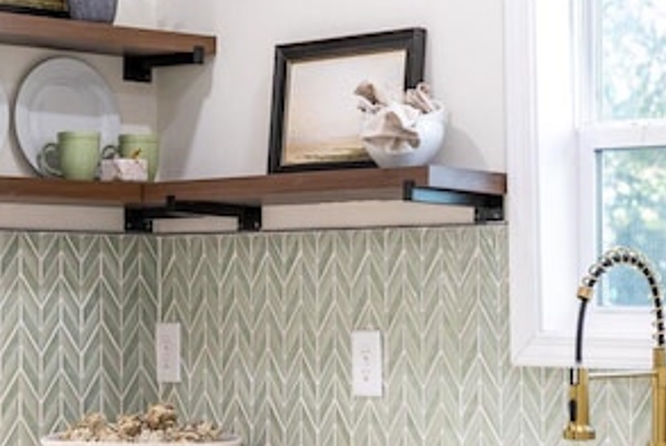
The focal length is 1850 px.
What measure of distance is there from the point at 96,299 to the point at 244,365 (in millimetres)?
380

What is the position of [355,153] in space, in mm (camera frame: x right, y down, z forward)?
(45, -136, 3651)

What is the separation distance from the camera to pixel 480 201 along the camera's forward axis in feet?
11.4

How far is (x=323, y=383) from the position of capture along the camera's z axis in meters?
3.79

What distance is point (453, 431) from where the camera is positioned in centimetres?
355

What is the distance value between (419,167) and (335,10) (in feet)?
1.98

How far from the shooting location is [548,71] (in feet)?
11.4

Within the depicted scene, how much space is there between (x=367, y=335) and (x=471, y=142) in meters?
0.45

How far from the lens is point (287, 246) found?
12.7ft

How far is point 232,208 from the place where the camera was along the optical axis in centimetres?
392

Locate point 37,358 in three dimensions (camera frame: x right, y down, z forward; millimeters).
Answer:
(-638, 292, 3971)

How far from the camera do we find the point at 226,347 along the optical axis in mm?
3994

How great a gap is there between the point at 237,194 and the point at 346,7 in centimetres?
45

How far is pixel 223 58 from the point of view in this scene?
4038mm

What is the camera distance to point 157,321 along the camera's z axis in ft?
13.6

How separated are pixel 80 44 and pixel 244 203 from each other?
49cm

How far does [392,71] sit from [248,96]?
0.42m

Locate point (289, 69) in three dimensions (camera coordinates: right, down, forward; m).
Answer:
(-0.09, -0.32, 3.85)
